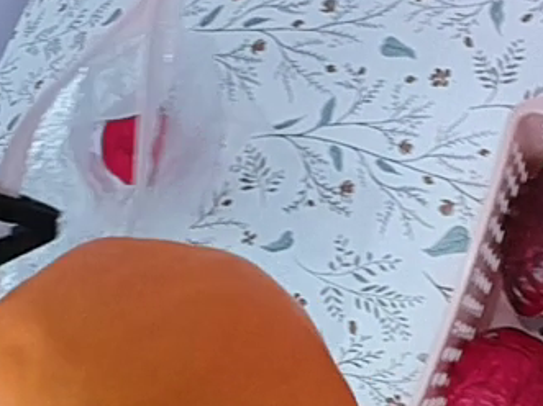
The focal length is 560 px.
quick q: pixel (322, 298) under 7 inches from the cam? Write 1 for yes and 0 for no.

0

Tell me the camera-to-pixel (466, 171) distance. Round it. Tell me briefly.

The camera sees pixel (466, 171) at a depth of 15 inches.

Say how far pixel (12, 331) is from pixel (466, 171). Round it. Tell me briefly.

Measured point to point, pixel (12, 331) and pixel (466, 171) are 14 inches apart.

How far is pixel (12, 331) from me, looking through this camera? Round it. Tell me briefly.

The z-distance from the camera to pixel (12, 331) is 3 inches.

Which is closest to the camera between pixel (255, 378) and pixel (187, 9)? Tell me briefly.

Between pixel (187, 9) and pixel (255, 378), the nearer to the camera turns out to be pixel (255, 378).

